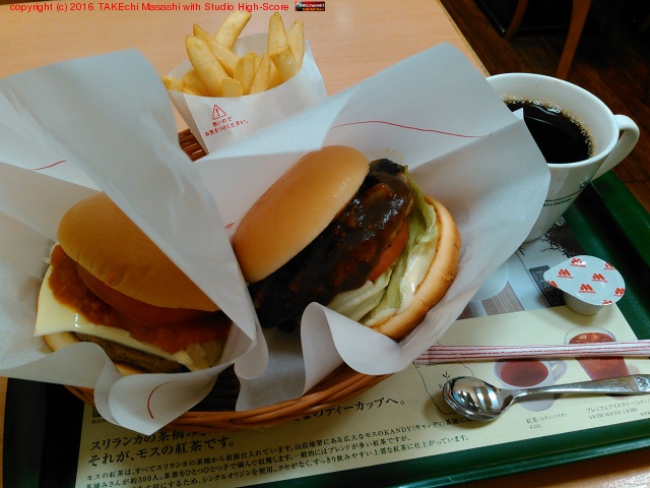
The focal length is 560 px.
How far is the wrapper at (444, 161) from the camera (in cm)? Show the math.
Opposite edges: (451, 45), (237, 407)
True size ≈ 22.4 cm
Size in pixels = √((451 − 237)² + (407 − 45)²) = 421 px
Depth = focal length × true size / size in pixels = 560 × 22.4 / 421 = 29.8 cm
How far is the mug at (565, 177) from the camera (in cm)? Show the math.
Opposite edges: (528, 72), (528, 241)
True size ≈ 10.7 cm
Size in pixels = 241 − 72 = 169 px
Depth = focal length × true size / size in pixels = 560 × 10.7 / 169 = 35.5 cm
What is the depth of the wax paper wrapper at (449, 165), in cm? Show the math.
Opposite edges: (456, 49), (237, 407)
True size ≈ 22.4 cm
Size in pixels = √((456 − 237)² + (407 − 49)²) = 420 px
Depth = focal length × true size / size in pixels = 560 × 22.4 / 420 = 29.9 cm
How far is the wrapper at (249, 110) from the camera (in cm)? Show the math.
Opposite edges: (178, 112), (311, 50)
True size ≈ 9.5 cm
Size in pixels = √((311 − 178)² + (112 − 50)²) = 147 px
Depth = focal length × true size / size in pixels = 560 × 9.5 / 147 = 36.2 cm
